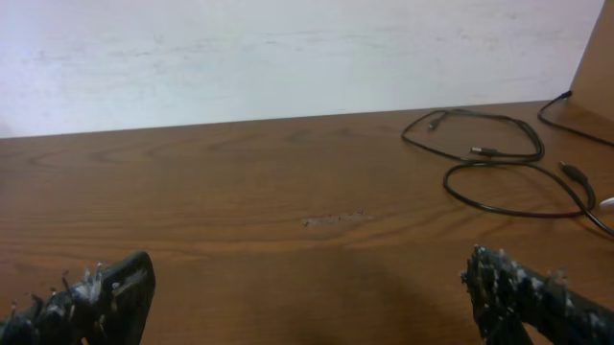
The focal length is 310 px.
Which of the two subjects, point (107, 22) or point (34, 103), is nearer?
point (107, 22)

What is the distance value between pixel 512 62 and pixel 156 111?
68.5 cm

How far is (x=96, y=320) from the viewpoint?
7.0 centimetres

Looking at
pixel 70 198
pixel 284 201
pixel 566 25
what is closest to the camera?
pixel 284 201

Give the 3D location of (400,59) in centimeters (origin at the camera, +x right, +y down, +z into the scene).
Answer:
(17.7, -20.4, 56.9)

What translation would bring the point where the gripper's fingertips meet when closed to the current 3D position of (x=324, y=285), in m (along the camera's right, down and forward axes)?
(0.019, 0.071, 0.193)

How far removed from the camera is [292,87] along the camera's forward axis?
58.8 cm

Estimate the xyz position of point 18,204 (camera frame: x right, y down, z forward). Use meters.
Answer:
(-0.389, 0.046, 0.421)

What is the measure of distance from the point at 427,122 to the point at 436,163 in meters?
0.14

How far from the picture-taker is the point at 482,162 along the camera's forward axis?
17.49 inches

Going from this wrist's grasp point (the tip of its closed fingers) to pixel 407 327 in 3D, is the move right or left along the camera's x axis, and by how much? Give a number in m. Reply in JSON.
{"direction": "right", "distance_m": 0.083}

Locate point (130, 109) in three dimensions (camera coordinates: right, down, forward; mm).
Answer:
(-333, -118, 596)

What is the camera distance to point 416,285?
0.28 metres

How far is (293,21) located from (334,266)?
416mm

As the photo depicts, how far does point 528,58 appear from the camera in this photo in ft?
1.90

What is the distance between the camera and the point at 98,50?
536 millimetres

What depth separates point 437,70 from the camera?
22.95 inches

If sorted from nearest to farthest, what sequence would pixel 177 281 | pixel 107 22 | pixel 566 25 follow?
pixel 177 281 < pixel 107 22 < pixel 566 25

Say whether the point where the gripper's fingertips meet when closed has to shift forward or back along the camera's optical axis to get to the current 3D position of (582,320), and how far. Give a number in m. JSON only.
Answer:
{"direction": "back", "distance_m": 0.038}

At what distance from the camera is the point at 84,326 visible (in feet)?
0.22

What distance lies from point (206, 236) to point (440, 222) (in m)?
0.26

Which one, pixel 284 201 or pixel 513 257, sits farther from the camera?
pixel 284 201

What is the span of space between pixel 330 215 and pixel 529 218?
8.74 inches

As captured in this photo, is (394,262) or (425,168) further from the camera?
(425,168)

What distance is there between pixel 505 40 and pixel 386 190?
0.40 meters

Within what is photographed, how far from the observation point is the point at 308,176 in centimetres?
43.8

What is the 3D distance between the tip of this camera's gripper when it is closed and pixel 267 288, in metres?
0.21
